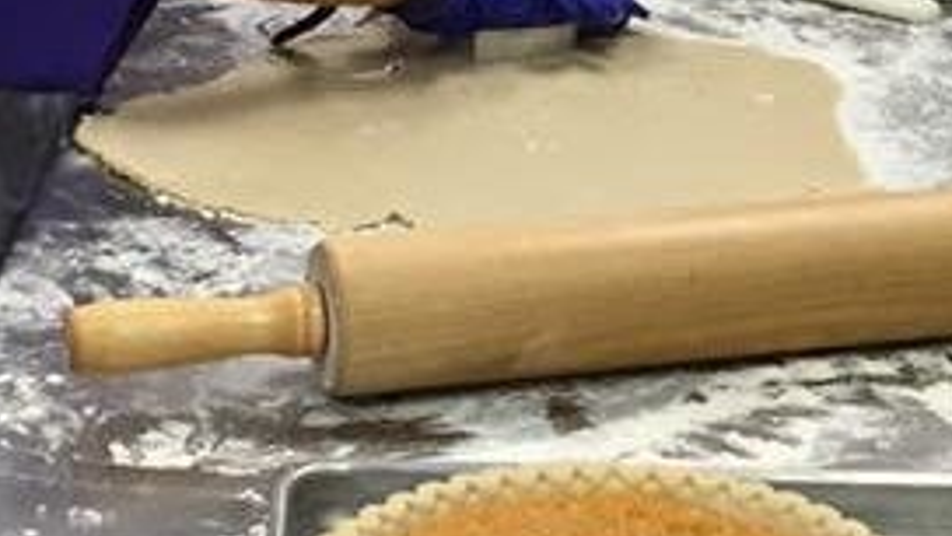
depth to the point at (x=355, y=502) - 1.79 m.
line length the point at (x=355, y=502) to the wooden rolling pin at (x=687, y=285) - 0.21 m.
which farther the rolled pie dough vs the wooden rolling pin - The rolled pie dough.
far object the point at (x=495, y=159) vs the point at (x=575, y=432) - The point at (x=495, y=159).
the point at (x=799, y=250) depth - 1.93 m.
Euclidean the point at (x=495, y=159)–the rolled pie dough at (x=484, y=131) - 0.05 m.
